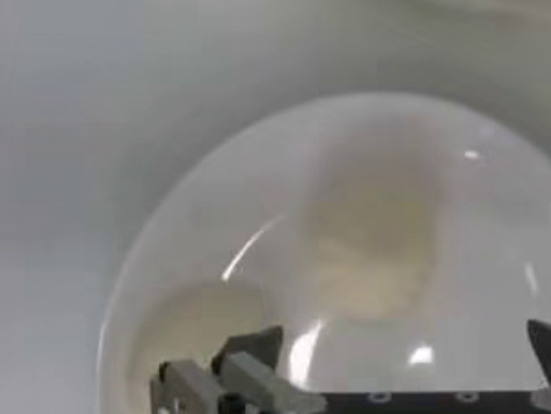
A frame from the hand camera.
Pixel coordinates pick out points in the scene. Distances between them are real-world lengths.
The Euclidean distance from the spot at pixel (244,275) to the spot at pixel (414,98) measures 14.4 cm.
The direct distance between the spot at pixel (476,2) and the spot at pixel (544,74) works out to 6.5 cm.
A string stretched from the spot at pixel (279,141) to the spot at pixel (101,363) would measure 15.6 cm.
